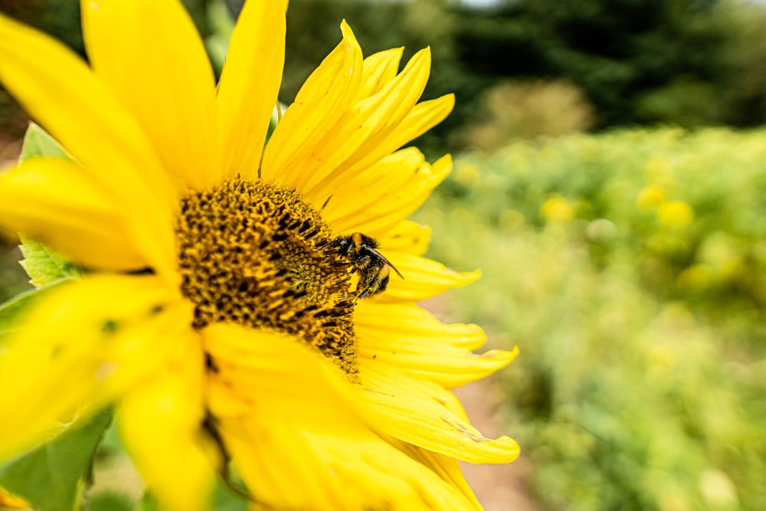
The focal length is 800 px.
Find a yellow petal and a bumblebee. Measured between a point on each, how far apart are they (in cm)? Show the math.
Yellow petal: pixel (313, 113), depth ~ 17.5 cm
Bumblebee: pixel (366, 263), depth ~ 20.0 cm
Gap in the image plane ~ 3.5 cm
Depth gap = 20.0 - 17.5 = 2.5 cm
Distance = sqrt(gap in the image plane**2 + depth gap**2) = sqrt(3.5**2 + 2.5**2) = 4.3 cm
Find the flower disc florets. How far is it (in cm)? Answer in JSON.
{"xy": [265, 265], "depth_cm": 18.1}
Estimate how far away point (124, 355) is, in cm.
12.1
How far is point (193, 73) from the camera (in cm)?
14.7
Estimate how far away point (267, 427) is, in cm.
13.2
